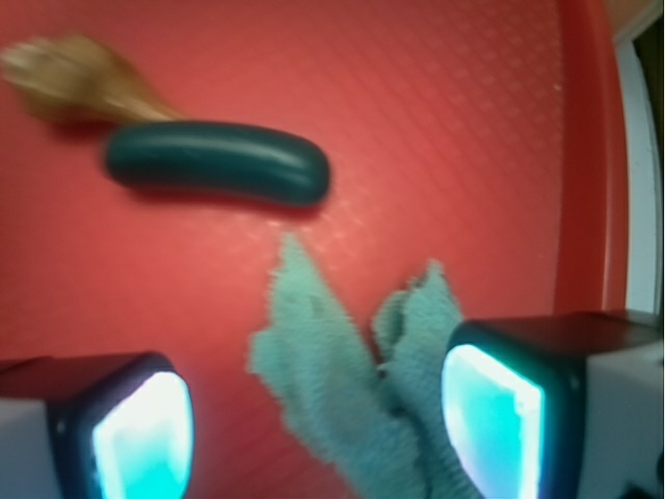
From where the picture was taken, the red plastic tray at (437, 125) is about 0.13m away.
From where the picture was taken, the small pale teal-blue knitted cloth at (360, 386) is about 0.10m away.
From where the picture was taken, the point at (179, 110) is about 0.12m away.
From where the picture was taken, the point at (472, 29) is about 0.13m away.
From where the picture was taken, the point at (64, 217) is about 0.11m away.
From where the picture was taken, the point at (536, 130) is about 0.13m away.
